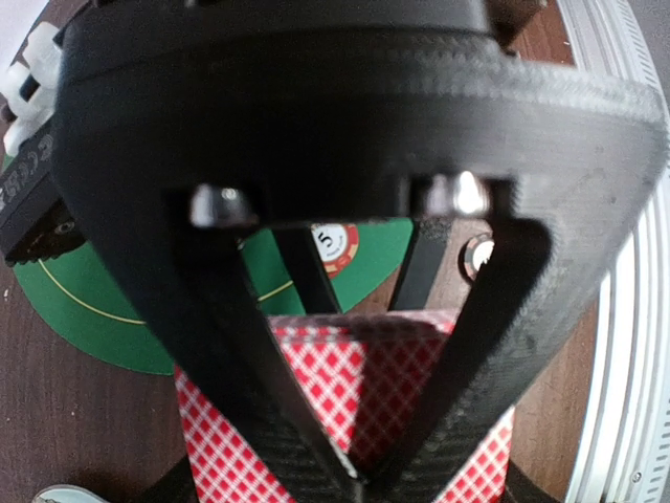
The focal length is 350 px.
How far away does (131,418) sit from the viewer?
218mm

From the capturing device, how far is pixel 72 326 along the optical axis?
22.6cm

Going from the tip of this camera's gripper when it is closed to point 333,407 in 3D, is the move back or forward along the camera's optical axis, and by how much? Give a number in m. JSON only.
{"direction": "back", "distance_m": 0.024}

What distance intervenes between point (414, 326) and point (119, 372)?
0.251 meters

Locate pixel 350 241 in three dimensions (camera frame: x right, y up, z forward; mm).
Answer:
(4, 13, 214)

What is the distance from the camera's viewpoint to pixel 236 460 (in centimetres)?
6.6

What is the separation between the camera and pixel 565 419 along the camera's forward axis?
21.1cm

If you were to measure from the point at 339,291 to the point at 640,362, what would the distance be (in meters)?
0.256

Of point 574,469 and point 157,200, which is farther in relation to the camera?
point 574,469

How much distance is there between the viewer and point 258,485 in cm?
6.2

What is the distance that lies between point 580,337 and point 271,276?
230 millimetres

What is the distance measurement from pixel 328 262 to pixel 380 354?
0.147 meters

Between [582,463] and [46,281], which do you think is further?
[46,281]

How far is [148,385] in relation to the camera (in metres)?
0.222

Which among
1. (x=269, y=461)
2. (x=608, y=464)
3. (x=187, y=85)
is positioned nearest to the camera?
(x=187, y=85)

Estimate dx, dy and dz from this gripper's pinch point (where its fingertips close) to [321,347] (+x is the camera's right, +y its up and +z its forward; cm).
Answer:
(-0.5, 3.6, -2.5)

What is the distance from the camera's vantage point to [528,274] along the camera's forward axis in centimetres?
4.0

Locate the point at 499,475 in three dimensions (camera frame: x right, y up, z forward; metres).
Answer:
(0.036, -0.049, 0.066)

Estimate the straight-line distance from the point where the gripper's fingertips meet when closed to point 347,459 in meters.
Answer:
0.029

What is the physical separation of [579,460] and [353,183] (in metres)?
0.299

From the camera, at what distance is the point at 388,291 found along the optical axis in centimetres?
22.8

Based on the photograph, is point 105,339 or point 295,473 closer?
point 295,473

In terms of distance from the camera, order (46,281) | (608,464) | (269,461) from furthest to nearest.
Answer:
1. (46,281)
2. (608,464)
3. (269,461)

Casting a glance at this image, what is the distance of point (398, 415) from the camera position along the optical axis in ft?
0.228

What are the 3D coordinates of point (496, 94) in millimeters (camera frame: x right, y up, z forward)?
(15, 16, 29)

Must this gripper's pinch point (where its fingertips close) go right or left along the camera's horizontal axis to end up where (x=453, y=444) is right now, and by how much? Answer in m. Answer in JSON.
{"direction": "right", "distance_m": 0.017}

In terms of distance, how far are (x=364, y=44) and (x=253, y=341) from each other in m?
0.041
